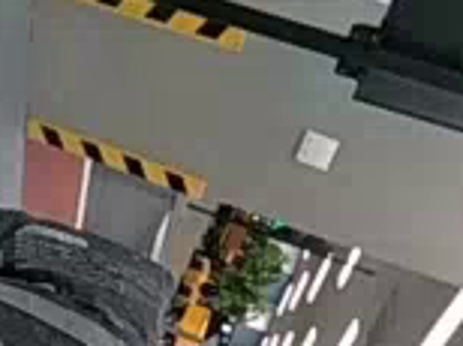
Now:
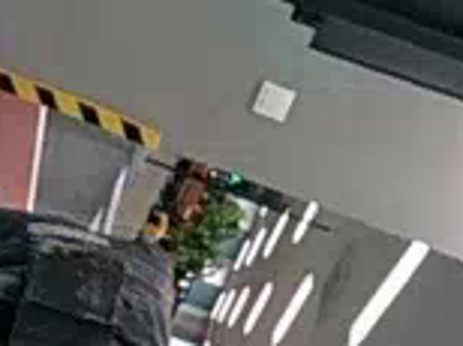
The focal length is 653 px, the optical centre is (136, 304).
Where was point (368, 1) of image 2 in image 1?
[413, 54]
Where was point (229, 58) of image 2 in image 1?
[272, 110]
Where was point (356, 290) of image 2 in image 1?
[403, 336]
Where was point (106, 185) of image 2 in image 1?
[150, 230]
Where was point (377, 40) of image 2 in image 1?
[422, 91]
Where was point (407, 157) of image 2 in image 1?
[455, 204]
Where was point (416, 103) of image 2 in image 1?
out of view
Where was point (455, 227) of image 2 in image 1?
out of view
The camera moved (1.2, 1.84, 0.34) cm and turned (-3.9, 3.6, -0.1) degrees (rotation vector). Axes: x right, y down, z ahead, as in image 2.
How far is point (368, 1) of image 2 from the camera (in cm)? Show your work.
In image 1: (413, 54)
Lens distortion: small
Without the rotation = (413, 54) rotated by (3.9, -3.6, 0.1) degrees = (373, 9)
Parallax in y = 9 - 1 = 8 px, too small to triangulate
Depth ≈ 146.5 cm
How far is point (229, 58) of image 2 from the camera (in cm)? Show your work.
In image 1: (272, 110)
Lens distortion: small
Without the rotation = (272, 110) rotated by (3.9, -3.6, 0.1) degrees = (233, 63)
Parallax in y = 63 - 58 = 5 px, too small to triangulate
Depth ≈ 230.7 cm
